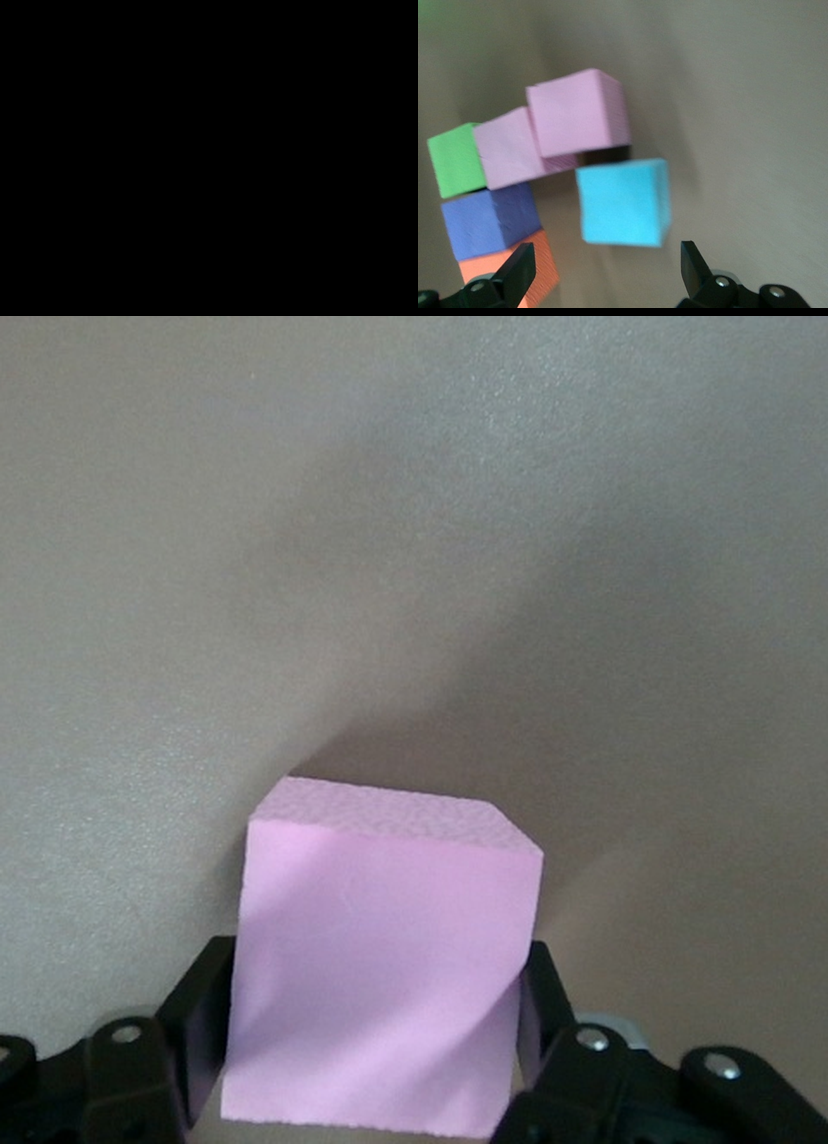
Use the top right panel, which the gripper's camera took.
Input: How much more remote from the camera is pixel (x=669, y=267) than the light blue block located at (x=623, y=203)?
Output: 2.1 inches
Input: Estimate, in the real 3D scene, the distance from the light blue block located at (x=623, y=203) to pixel (x=709, y=168).
Output: 3.5 inches
Input: Which of these is closer to the viewer: pixel (x=493, y=56) or pixel (x=605, y=16)?
Output: pixel (x=605, y=16)
